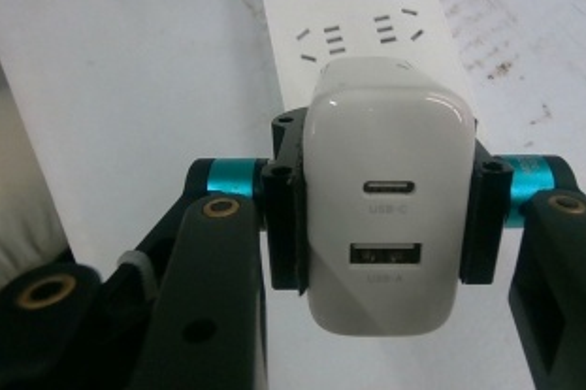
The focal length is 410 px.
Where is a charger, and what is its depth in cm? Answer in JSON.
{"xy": [389, 138], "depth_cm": 8.0}
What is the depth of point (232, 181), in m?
0.09
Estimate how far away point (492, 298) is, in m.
0.19
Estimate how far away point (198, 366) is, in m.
0.04
